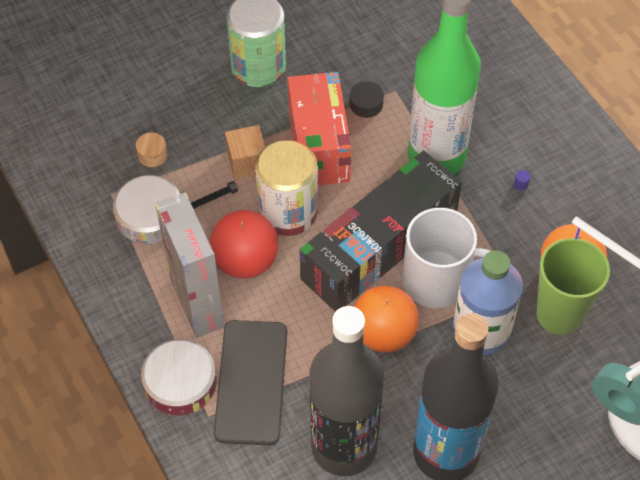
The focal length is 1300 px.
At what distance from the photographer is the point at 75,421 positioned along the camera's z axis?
232.3 centimetres

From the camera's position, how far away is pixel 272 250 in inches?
61.12

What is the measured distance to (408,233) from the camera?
4.960 feet

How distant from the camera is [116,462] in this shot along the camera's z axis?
7.487ft

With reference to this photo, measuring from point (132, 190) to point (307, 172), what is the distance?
0.233 metres

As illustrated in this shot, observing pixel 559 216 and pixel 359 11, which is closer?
pixel 559 216

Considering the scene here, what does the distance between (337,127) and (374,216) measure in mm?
137

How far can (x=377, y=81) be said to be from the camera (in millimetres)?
1758

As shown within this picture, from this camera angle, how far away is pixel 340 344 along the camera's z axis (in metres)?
1.240

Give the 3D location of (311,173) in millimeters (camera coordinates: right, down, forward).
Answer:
(-10, -79, 1542)

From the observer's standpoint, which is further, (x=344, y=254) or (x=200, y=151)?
(x=200, y=151)

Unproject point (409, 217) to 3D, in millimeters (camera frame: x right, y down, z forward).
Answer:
(107, -27, 1552)

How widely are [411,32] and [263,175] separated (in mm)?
389

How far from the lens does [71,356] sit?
239.1cm

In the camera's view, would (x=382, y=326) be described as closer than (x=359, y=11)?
Yes

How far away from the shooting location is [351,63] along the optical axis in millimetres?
1774

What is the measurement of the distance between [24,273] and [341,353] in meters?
1.365
